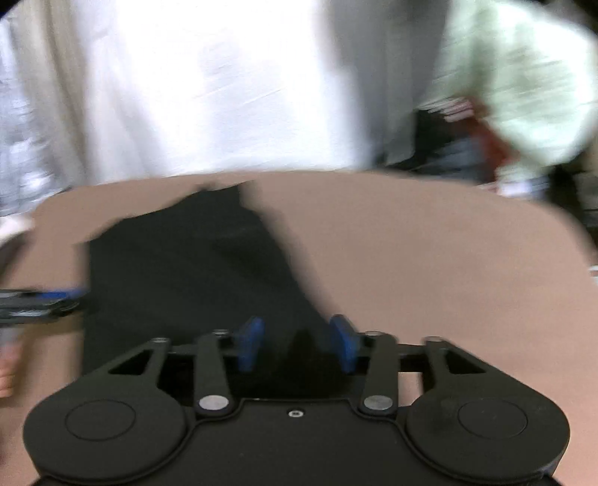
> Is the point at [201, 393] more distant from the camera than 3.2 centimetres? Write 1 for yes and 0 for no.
1
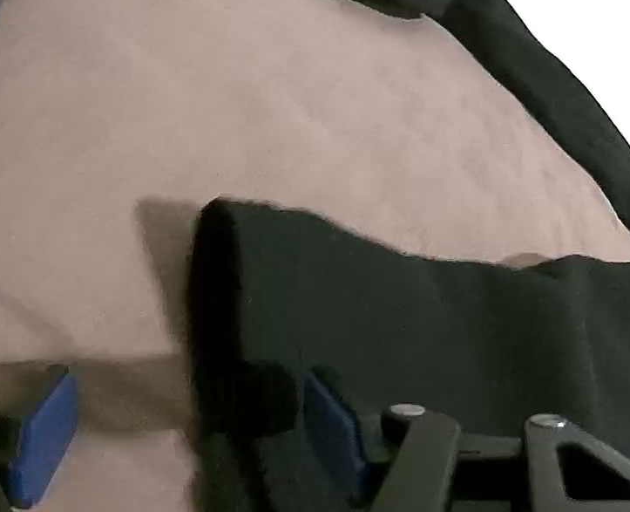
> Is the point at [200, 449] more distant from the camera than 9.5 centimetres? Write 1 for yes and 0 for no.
1
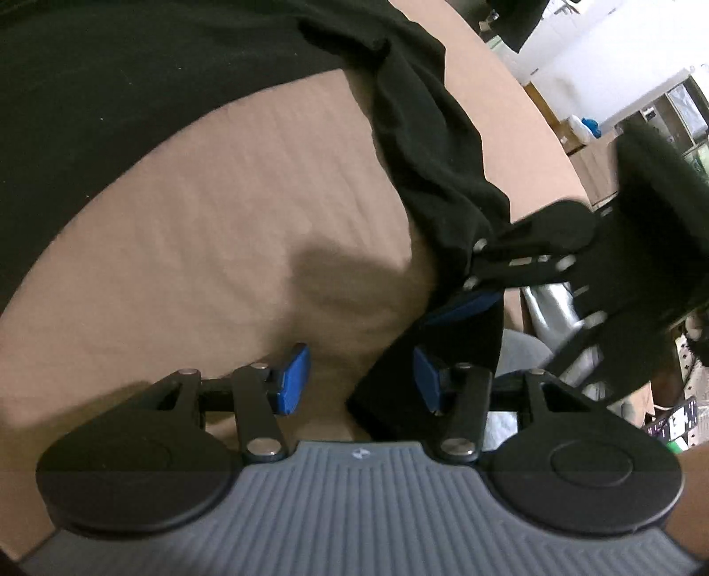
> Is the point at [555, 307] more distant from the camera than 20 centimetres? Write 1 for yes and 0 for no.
1
